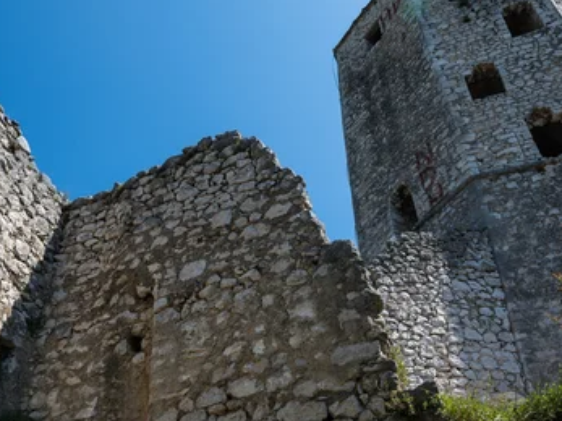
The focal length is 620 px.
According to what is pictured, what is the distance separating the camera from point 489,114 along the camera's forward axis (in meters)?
12.7

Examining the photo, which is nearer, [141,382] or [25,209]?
[141,382]

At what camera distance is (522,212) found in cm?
1063

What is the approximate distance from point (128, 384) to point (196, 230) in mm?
1621

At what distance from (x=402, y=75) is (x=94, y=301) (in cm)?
1072

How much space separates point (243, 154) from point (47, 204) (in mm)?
2539

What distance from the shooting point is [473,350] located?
906 cm

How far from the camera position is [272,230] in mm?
5793

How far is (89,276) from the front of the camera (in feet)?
22.0

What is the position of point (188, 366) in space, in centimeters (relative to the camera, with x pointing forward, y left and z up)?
(525, 79, -133)

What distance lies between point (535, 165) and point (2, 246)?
905cm

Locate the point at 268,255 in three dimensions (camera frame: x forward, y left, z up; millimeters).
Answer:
(5634, 121, -405)

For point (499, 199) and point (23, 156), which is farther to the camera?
point (499, 199)

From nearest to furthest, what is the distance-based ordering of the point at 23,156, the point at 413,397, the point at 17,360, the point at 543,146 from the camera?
the point at 413,397, the point at 17,360, the point at 23,156, the point at 543,146

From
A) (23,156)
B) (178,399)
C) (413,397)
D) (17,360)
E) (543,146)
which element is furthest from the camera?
(543,146)

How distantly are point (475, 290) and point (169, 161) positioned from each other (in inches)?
211

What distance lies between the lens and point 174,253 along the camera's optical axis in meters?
6.25

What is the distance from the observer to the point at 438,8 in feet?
51.0

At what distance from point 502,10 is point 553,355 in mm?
9218

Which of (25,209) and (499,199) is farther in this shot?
(499,199)

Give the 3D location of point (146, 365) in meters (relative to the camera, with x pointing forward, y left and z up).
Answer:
(5.73, 1.25, -1.44)

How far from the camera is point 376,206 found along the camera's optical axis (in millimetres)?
14264

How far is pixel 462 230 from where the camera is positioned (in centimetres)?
1065
